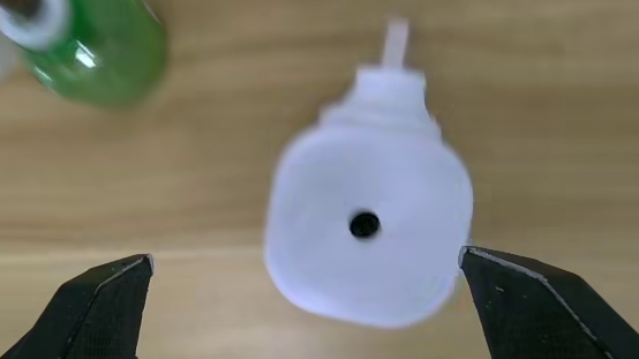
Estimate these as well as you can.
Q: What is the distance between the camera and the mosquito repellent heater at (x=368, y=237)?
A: about 13 cm
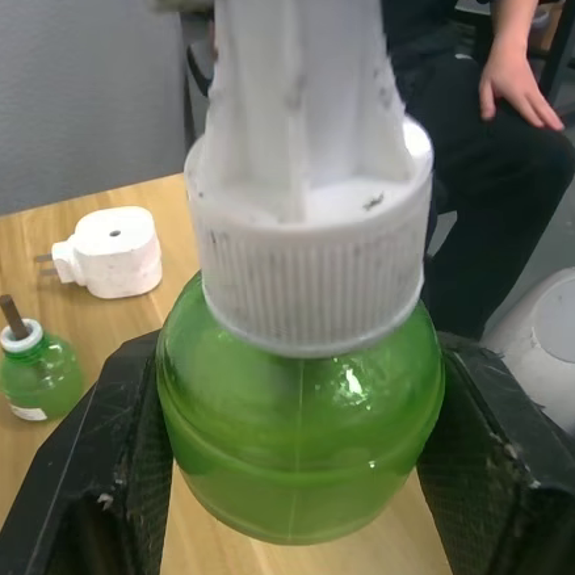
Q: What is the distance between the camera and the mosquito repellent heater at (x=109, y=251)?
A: about 35 cm
